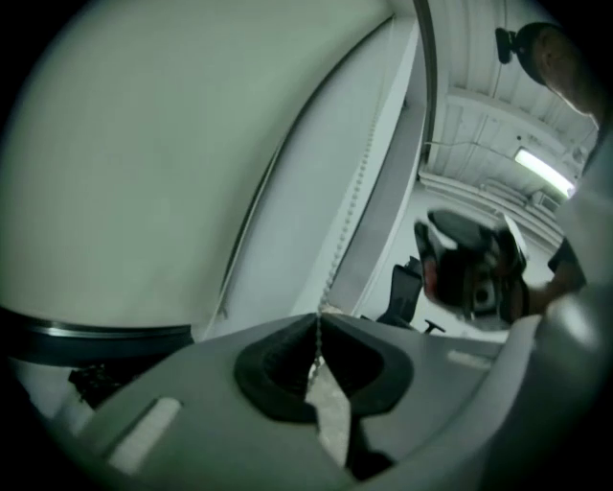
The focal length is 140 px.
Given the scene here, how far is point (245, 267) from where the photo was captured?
0.246m

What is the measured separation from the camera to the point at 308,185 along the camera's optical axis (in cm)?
20.6

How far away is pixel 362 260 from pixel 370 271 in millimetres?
89

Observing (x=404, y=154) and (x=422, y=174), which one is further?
(x=422, y=174)

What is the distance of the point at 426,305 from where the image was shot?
5.295ft

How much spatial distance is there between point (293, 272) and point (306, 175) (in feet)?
0.486

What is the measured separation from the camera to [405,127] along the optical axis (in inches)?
33.54

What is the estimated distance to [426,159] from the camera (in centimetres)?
153.8

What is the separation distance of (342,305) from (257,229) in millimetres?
861

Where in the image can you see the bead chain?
[347, 229]

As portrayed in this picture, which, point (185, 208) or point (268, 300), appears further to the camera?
point (268, 300)

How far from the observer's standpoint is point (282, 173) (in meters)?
0.241

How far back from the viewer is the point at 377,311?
6.451 ft

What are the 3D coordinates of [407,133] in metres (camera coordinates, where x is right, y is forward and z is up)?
(0.753, 0.842, 0.866)

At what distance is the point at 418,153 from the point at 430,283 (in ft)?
3.963

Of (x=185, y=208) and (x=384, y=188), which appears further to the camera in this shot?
(x=384, y=188)

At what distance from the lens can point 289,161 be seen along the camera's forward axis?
0.236 meters

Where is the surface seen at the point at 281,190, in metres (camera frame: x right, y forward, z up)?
(-0.052, 0.233, 0.091)
